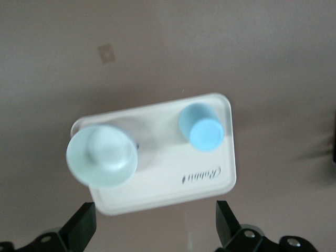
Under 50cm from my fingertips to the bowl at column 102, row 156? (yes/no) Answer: Yes
